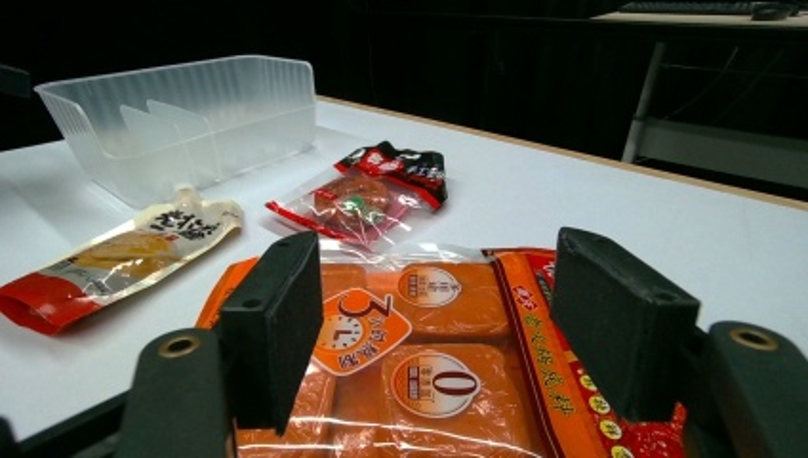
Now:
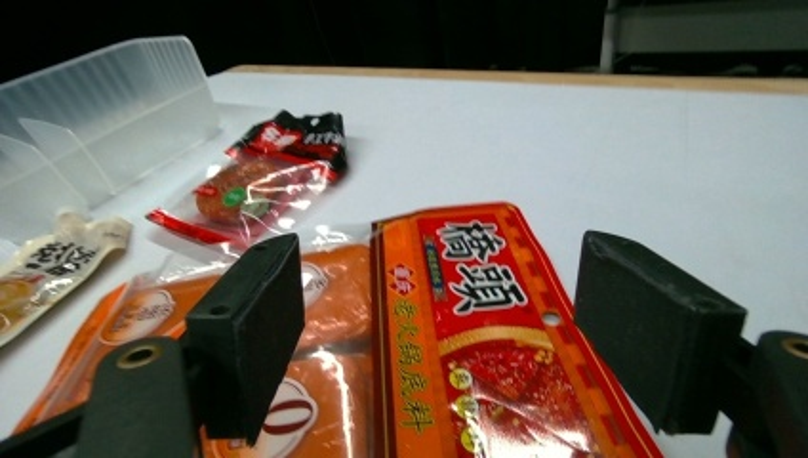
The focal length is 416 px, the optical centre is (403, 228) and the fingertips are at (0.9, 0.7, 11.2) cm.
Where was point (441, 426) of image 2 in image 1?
[581, 414]
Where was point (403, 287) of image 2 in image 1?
[527, 303]
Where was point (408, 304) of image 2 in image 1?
[534, 317]
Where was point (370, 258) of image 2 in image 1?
[495, 276]
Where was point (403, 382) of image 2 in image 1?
[544, 376]
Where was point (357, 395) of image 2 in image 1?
[509, 378]
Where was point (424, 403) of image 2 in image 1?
[564, 395]
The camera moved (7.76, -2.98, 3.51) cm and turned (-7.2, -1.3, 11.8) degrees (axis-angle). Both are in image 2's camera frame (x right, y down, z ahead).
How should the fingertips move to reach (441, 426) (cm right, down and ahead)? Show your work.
Same point in image 1: (581, 414)
Lens distortion: small
Without the rotation = (581, 414) rotated by (7.2, 1.3, -11.8) degrees = (613, 317)
Disparity in x = 613 - 441 = 172 px
Pixels from centre = 613 - 403 = 210 px
Depth = (focal length · move right - pixels from centre · move ahead) / disparity = (416 · 7.76 - 210 · 3.51) / 172 = (3228.16 - 737.1) / 172 = 2491.06 / 172 = 14.5 cm
Right of the camera = (x - centre x) · depth / focal length = (441 - 403) · 14.5 / 416 = 1.3 cm
Down from the camera = (y - centre y) · depth / focal length = (426 - 228) · 14.5 / 416 = 6.9 cm
Offset = (right, down, depth) - fingertips = (1.3, 6.9, 14.5) - (0.9, 0.7, 11.2) = (0.4, 6.2, 3.3) cm
Between the fingers? no
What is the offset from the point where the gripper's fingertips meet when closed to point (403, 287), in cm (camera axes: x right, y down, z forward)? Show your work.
Same point in image 1: (527, 303)
Lens distortion: small
Without the rotation = (527, 303) rotated by (7.2, 1.3, -11.8) degrees = (543, 223)
Disparity in x = 543 - 403 = 140 px
Pixels from centre = 543 - 403 = 140 px
Depth = (focal length · move right - pixels from centre · move ahead) / disparity = (416 · 7.76 - 140 · 3.51) / 140 = (3228.16 - 491.4) / 140 = 2736.76 / 140 = 19.5 cm
Right of the camera = (x - centre x) · depth / focal length = (403 - 403) · 19.5 / 416 = 0.0 cm
Down from the camera = (y - centre y) · depth / focal length = (287 - 228) · 19.5 / 416 = 2.8 cm
Offset = (right, down, depth) - fingertips = (0.0, 2.8, 19.5) - (0.9, 0.7, 11.2) = (-0.9, 2.1, 8.3) cm
Between the fingers? no
